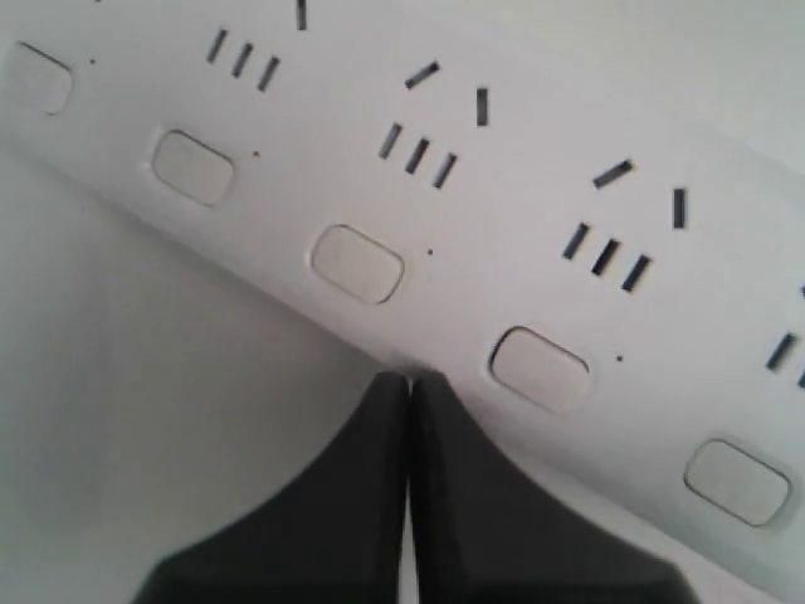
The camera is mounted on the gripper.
Gripper needs to face the switches. What's the shift across and up/down in centimetres? Reply in plain English. -> Go 1.0 cm to the left and 3.1 cm up.
How far is the switches in front of your fingers, counting only the direction they point in centimetres? Reply in plain English. -> 1.9 cm forward.
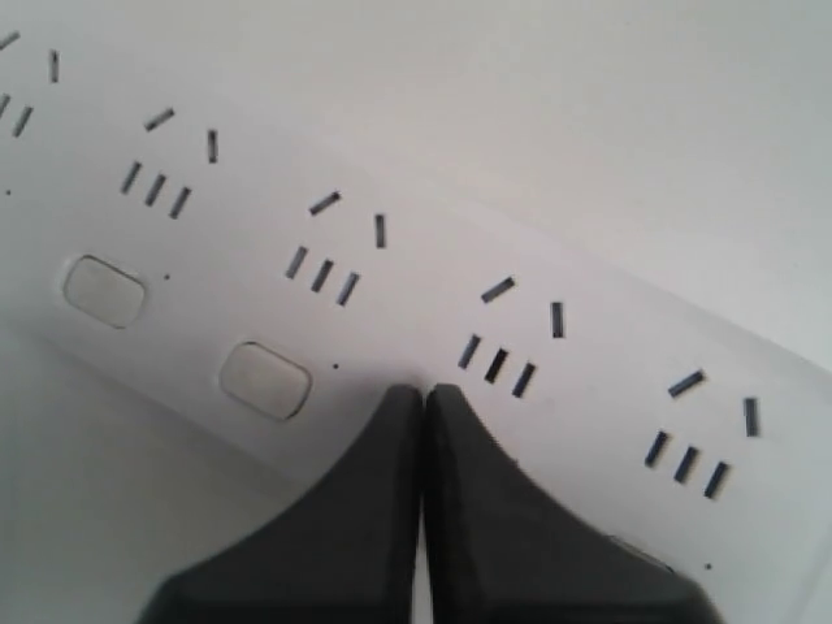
Gripper needs to face the switch. What's the shift across and up/down in centimetres? Reply in plain English. -> Go 3.4 cm to the left and 0.6 cm up.
How far is the switch in front of your fingers, counting only the direction they point in centimetres? Reply in plain English. -> 2.1 cm forward.
